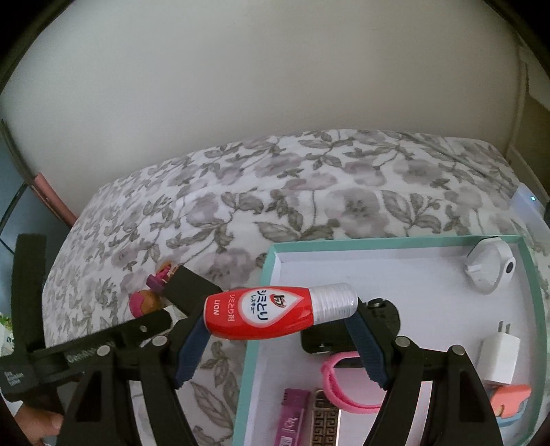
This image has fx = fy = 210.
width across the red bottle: 2 cm
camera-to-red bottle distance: 9 cm
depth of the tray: 16 cm
